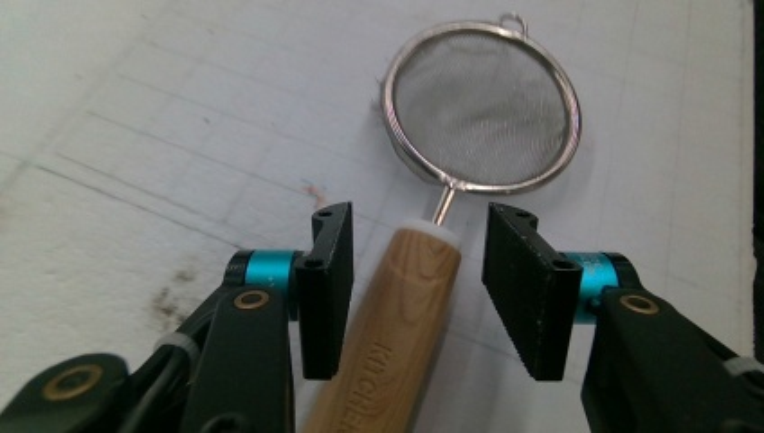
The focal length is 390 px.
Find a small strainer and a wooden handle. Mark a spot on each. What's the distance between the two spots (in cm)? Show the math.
Small strainer: pixel (482, 101), depth ≈ 15.4 cm
Wooden handle: pixel (366, 399), depth ≈ 9.8 cm
Offset across the image ≈ 10.1 cm
Depth offset = 15.4 - 9.8 = 5.6 cm
Straight-line distance = √(offset across the image² + depth offset²) = √(10.1² + 5.6²) = 11.5 cm
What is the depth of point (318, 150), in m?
0.15
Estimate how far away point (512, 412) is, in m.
0.11
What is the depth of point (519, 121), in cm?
15.0
